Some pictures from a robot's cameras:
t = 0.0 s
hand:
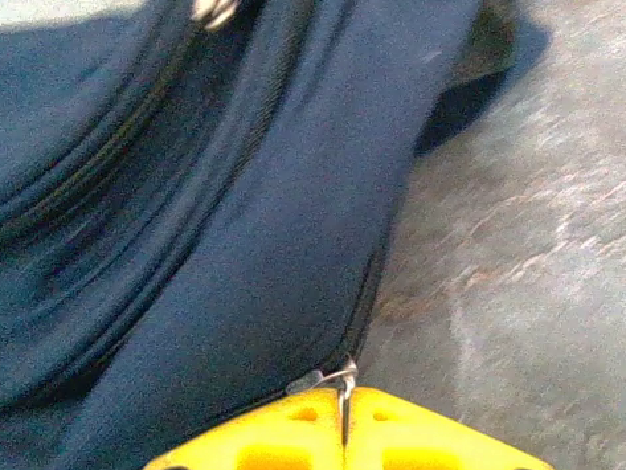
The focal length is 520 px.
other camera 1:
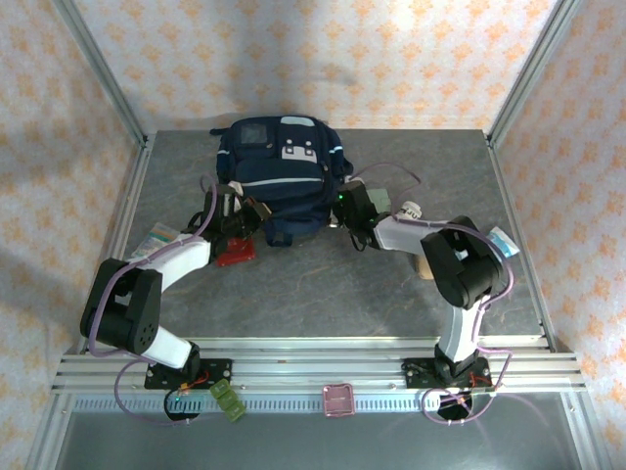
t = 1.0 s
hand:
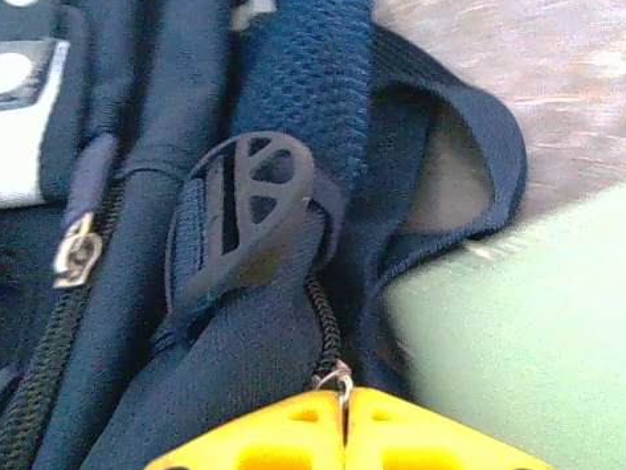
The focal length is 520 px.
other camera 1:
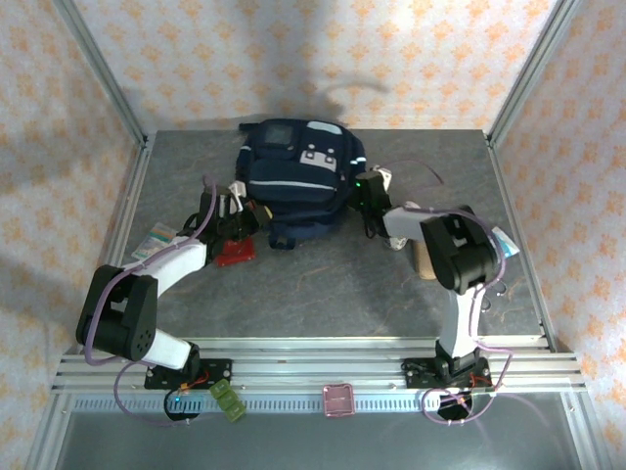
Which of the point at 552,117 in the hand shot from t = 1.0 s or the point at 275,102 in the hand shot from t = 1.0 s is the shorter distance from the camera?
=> The point at 275,102 in the hand shot from t = 1.0 s.
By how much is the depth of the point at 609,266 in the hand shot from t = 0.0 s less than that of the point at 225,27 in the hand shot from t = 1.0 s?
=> 20 mm.
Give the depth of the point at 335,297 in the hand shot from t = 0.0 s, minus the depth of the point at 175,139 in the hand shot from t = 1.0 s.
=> -30 mm.
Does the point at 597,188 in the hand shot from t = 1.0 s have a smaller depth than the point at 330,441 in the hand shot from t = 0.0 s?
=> No.
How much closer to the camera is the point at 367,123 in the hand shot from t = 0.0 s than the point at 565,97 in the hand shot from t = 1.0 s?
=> 37 mm.
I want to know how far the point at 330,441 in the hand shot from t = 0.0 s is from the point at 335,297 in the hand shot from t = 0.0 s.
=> 37 mm.
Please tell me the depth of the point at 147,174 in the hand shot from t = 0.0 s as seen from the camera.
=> 122 mm.
